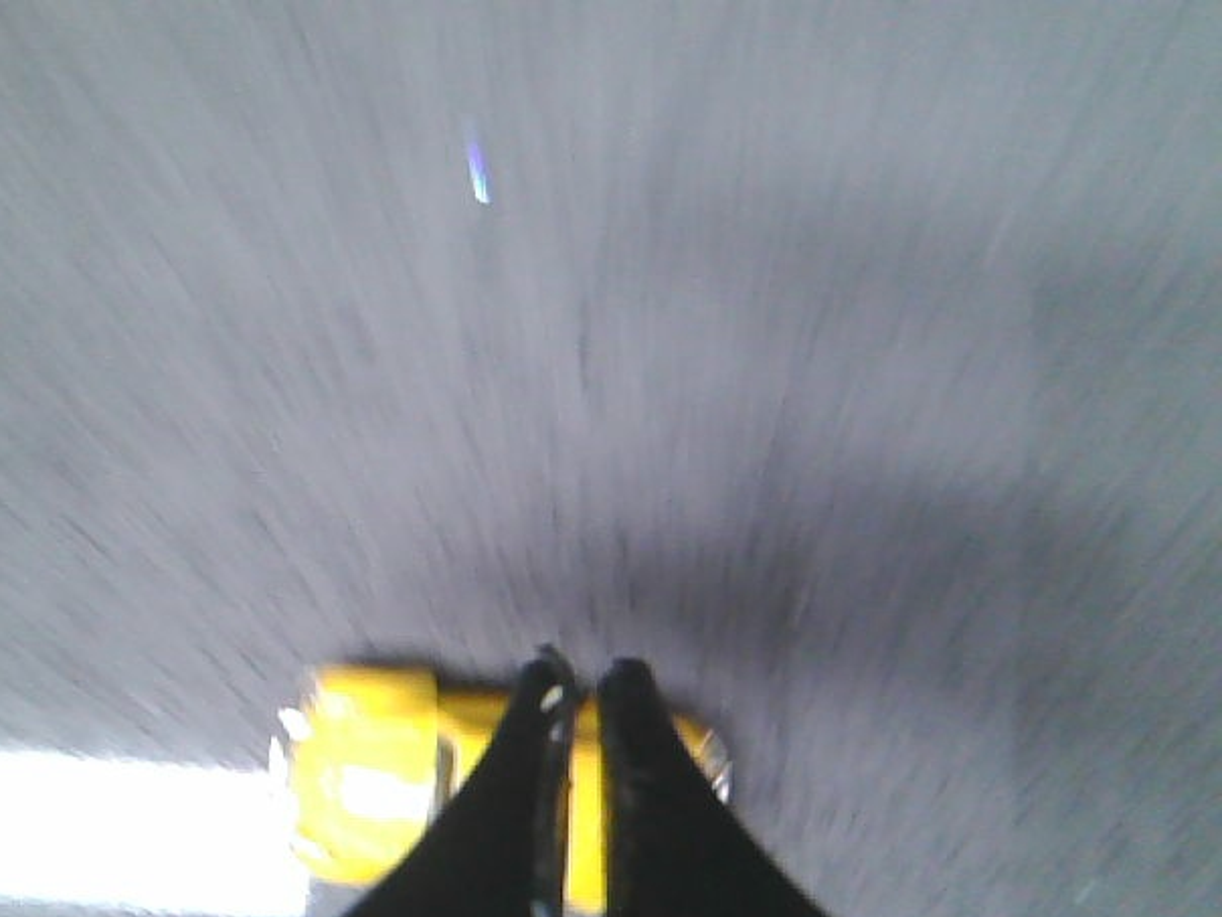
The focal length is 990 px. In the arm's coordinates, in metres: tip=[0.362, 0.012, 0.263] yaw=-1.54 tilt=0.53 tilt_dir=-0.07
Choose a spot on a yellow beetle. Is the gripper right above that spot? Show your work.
Yellow beetle: at (379, 747)
Spot straight below the gripper: (552, 675)
Gap right in the picture ≈ -0.043 m
Gap up in the picture ≈ -0.015 m
Picture right, in the arm's axes = (cos(yaw), sin(yaw)) = (cos(-1.54), sin(-1.54)) = (0.031, -1.000)
Picture up, in the arm's axes = (-sin(yaw), cos(yaw)) = (1.000, 0.031)
Move = gap right · picture right + gap up · picture up = -0.043 · (0.031, -1.000) + (-0.015) · (1.000, 0.031) = (-0.016, 0.043) m
Target = tip + move = (0.362, 0.012) + (-0.016, 0.043) = (0.346, 0.055) m
Length of the move = √((-0.016)² + 0.043²) = 0.046 m
Lined up (within 0.02 m)? 0.046 ≥ 0.02, so no
